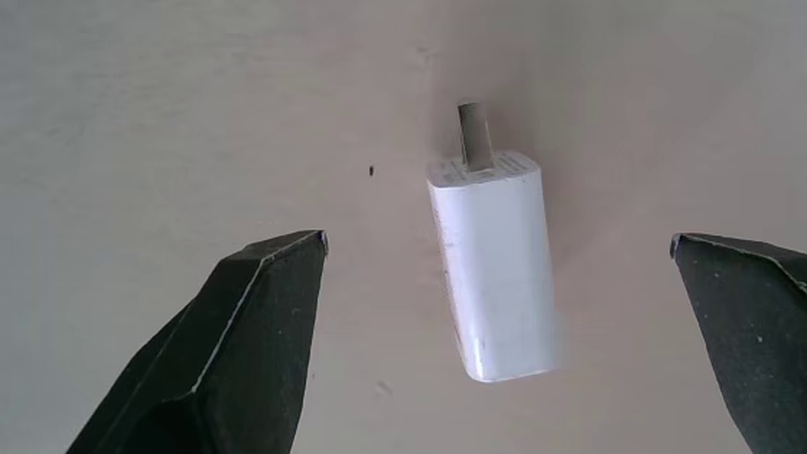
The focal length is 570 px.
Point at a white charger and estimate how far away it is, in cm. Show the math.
Position in the image: (485, 194)
Edges: (475, 103), (509, 378)
Size in pixels = √((509 − 475)² + (378 − 103)²) = 277 px
Actual size ≈ 6.2 cm
Distance from the camera = focal length × actual size ÷ size in pixels = 570 × 6.2 ÷ 277 = 12.8 cm
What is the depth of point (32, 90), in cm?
12.9
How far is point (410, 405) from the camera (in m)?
0.155
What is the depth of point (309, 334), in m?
0.095
